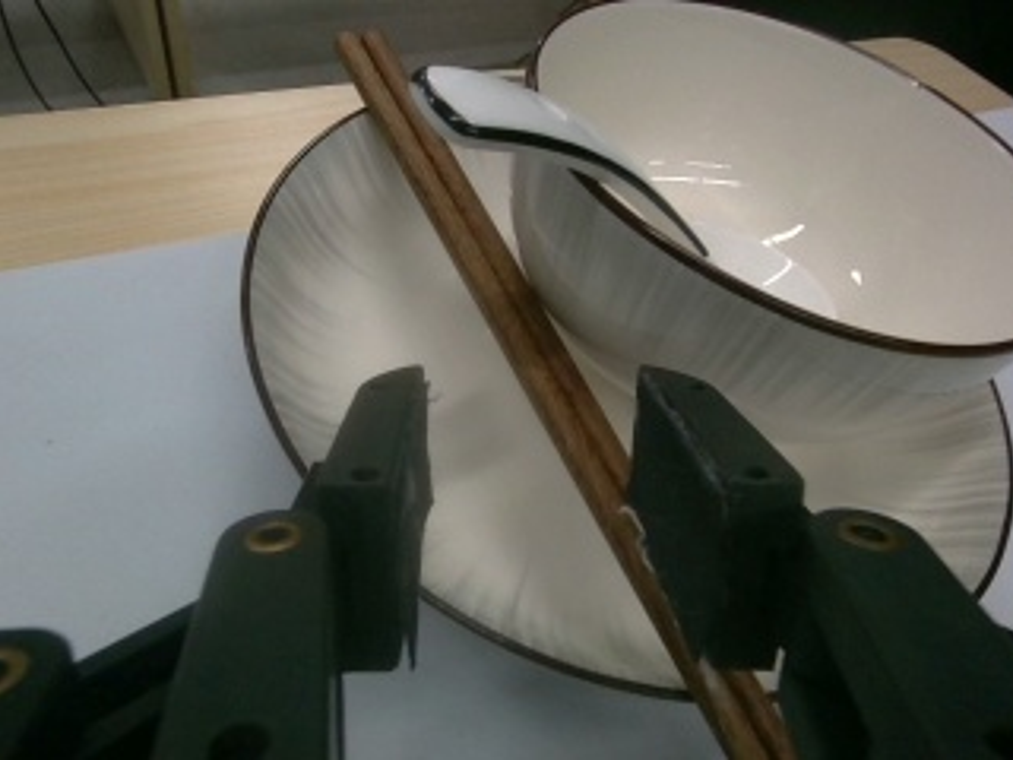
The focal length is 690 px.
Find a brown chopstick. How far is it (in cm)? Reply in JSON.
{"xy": [732, 704], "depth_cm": 9.2}
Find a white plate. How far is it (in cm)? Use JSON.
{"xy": [356, 299], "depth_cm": 17.2}
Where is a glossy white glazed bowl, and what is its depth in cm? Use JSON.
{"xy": [811, 156], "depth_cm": 17.3}
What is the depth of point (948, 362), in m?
0.108
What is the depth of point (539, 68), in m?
0.136
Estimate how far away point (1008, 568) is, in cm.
17.2
